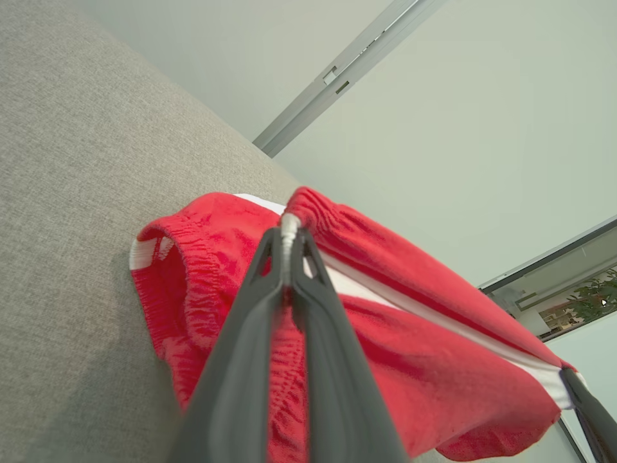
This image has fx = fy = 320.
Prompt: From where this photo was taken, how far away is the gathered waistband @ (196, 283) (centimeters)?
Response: 15.1 centimeters

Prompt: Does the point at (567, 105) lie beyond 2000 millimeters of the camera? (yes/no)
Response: No

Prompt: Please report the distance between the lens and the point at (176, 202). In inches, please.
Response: 9.0 inches

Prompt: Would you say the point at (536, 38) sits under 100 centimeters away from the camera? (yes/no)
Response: Yes

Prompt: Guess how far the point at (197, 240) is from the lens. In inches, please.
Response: 6.5 inches

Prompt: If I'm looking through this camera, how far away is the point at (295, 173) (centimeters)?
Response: 83.2 centimeters

